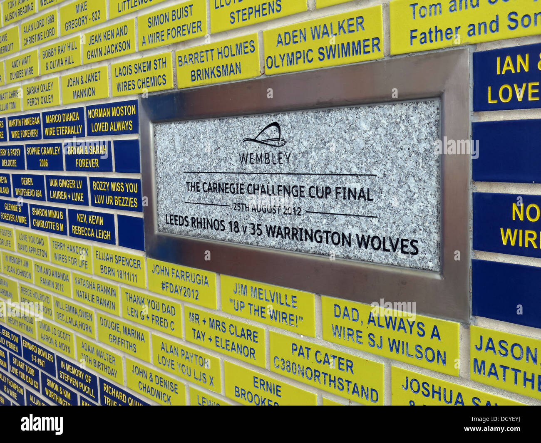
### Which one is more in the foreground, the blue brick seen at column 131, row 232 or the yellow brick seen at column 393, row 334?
The yellow brick.

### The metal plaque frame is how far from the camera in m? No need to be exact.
1.06 meters.

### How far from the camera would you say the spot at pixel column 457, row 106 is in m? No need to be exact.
0.94 meters.

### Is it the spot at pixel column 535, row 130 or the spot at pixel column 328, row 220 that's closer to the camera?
The spot at pixel column 535, row 130.

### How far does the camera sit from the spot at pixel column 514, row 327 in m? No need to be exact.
0.94 meters.

